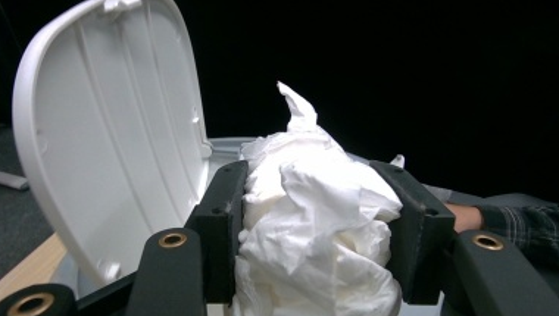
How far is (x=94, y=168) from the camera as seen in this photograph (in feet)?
0.45

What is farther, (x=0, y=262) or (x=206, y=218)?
(x=0, y=262)

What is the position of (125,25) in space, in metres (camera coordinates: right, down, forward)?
(-0.074, -0.064, 0.155)

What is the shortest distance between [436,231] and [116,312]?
0.07 metres

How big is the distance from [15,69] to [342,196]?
2736mm

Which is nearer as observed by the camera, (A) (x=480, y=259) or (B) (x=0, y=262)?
(A) (x=480, y=259)

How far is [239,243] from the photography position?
0.08m

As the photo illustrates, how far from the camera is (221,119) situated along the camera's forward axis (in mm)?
1423

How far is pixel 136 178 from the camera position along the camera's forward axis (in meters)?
0.17

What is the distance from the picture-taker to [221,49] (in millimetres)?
1226

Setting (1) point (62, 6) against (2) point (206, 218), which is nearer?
(2) point (206, 218)

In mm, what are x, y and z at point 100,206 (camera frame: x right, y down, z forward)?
(-77, 21, 137)

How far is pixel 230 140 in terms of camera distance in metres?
0.28

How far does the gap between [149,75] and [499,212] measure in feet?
1.63

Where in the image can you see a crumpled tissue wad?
(315,231)

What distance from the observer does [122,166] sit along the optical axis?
0.517 feet

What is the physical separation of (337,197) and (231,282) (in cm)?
3.2

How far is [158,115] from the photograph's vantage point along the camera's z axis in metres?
0.20
